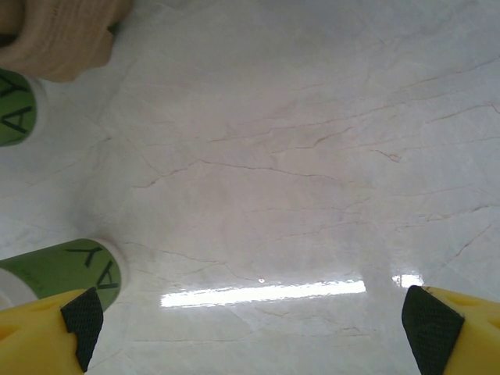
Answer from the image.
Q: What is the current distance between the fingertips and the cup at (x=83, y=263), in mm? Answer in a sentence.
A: The Euclidean distance from the gripper fingertips to the cup at (x=83, y=263) is 185mm.
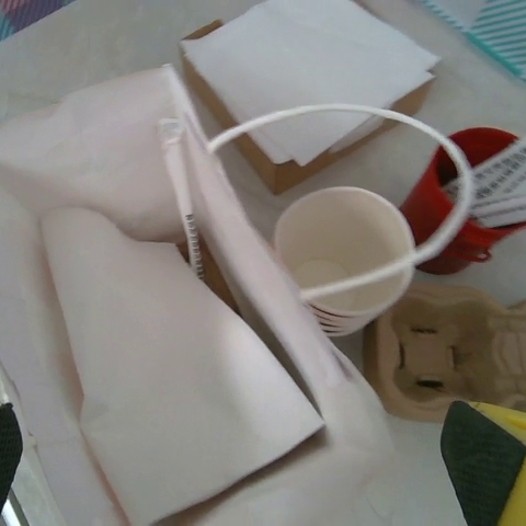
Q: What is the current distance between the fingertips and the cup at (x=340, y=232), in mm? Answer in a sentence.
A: The Euclidean distance from the gripper fingertips to the cup at (x=340, y=232) is 255mm.
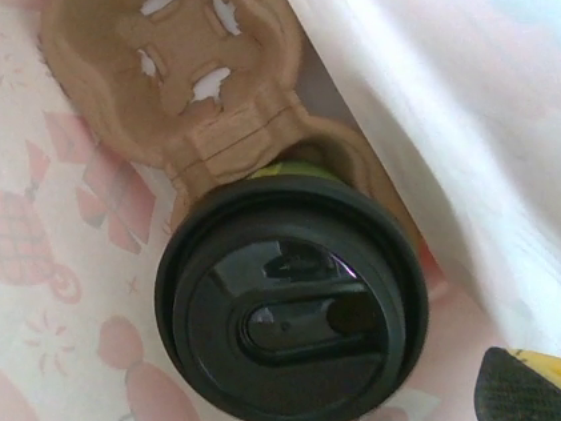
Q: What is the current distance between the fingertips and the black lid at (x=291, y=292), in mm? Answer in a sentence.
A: The Euclidean distance from the gripper fingertips to the black lid at (x=291, y=292) is 68mm.
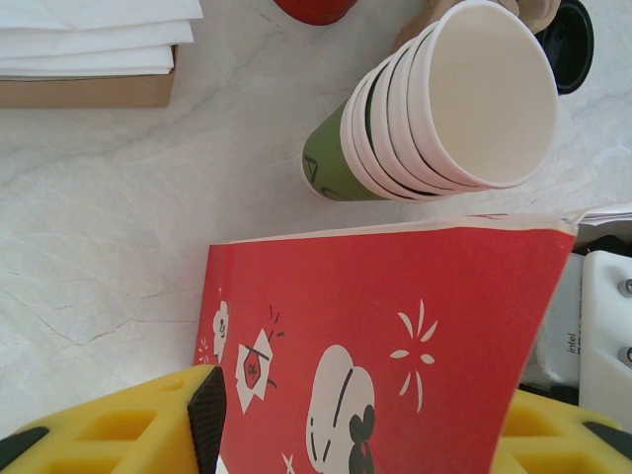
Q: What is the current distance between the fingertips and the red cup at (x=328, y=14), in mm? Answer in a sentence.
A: The Euclidean distance from the gripper fingertips to the red cup at (x=328, y=14) is 319mm.
